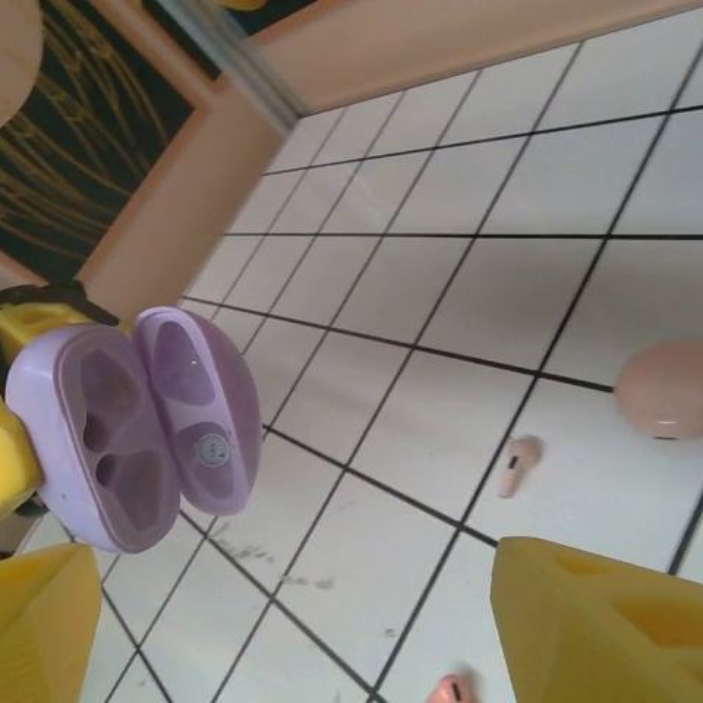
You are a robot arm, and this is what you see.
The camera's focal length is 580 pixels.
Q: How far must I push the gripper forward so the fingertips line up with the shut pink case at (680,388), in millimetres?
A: 163 millimetres
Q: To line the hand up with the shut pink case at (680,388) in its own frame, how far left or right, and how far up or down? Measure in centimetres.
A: 18.1 centimetres to the right and 5.9 centimetres down
